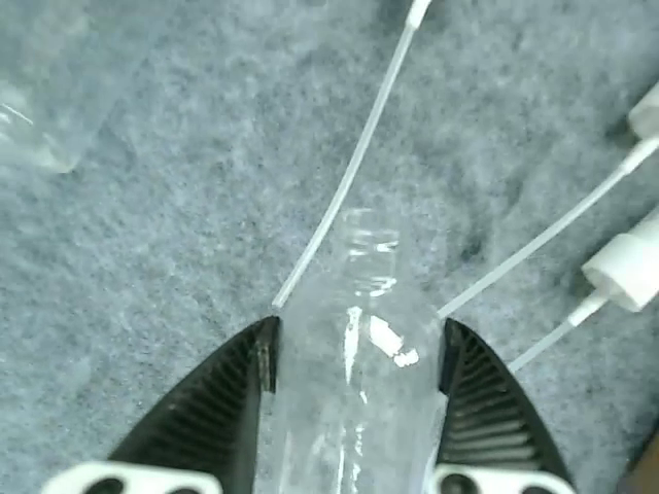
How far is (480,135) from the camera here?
0.509ft

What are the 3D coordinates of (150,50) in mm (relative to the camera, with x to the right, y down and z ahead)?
(-57, -59, 140)

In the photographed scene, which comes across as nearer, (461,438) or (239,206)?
(461,438)

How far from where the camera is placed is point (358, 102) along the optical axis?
149 mm

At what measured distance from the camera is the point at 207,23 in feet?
0.458

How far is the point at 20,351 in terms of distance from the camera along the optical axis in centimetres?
15.9

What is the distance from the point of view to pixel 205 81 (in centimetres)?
14.3

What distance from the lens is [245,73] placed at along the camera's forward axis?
0.144 meters

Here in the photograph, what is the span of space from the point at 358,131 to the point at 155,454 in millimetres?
110

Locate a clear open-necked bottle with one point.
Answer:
(356, 396)

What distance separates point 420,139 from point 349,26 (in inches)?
1.63

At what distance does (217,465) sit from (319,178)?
9.6 centimetres

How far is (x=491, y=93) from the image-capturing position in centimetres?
15.2

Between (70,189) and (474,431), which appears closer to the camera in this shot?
(474,431)

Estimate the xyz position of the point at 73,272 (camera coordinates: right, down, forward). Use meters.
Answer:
(-0.089, 0.008, 0.154)

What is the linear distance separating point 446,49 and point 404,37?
0.046 feet

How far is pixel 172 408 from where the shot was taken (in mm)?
87

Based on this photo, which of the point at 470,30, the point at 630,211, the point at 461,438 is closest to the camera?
the point at 461,438
